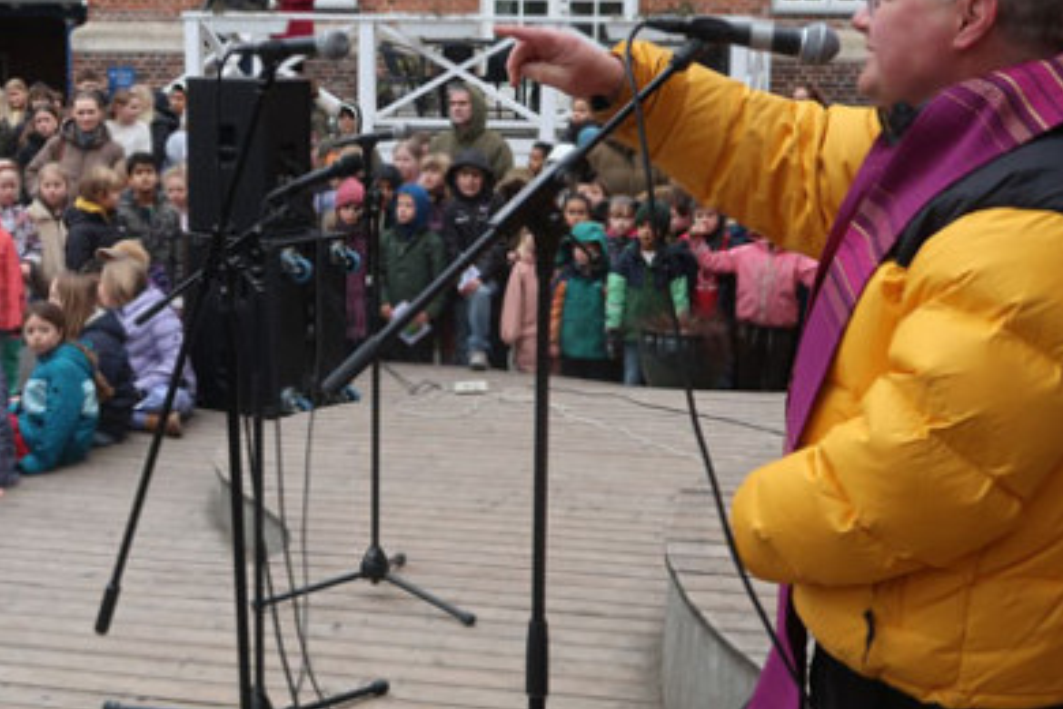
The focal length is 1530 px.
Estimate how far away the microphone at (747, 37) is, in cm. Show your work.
Edge pixels: (634, 28), (840, 45)
Physical size across the line of sight: about 34.1 cm
Size in the image = sqrt((840 - 634)^2 + (45 - 28)^2) = 207 px
Distance from the camera = focal length * physical size / size in the image = 1530 * 34.1 / 207 = 252.0 cm
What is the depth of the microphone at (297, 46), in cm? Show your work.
Edge pixels: (230, 47), (351, 44)
Physical size across the line of sight: about 26.9 cm
Size in the image = sqrt((351 - 230)^2 + (47 - 44)^2) = 121 px
Distance from the camera = focal length * physical size / size in the image = 1530 * 26.9 / 121 = 340.1 cm
